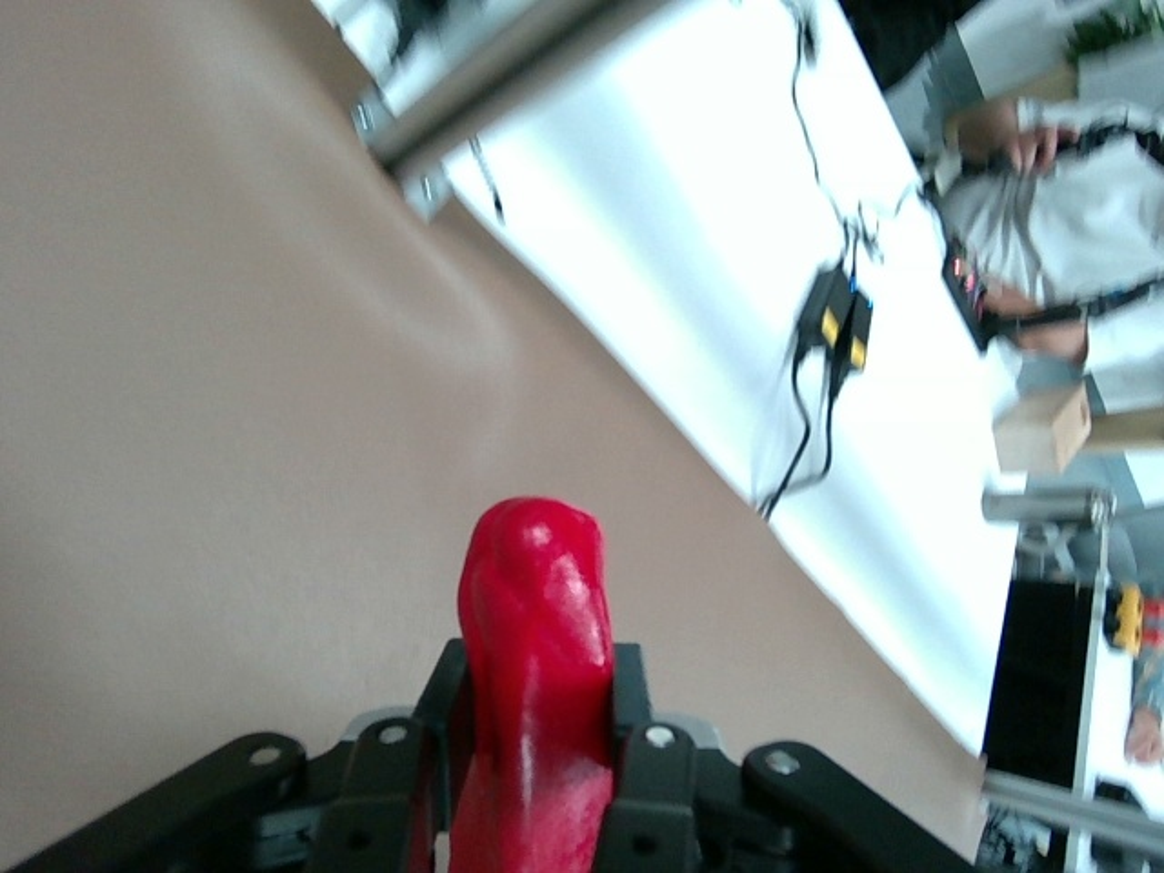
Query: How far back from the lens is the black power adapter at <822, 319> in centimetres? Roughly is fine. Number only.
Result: 83
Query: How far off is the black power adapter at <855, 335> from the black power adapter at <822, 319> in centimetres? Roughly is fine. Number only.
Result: 7
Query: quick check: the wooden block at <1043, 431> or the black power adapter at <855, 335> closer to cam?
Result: black power adapter
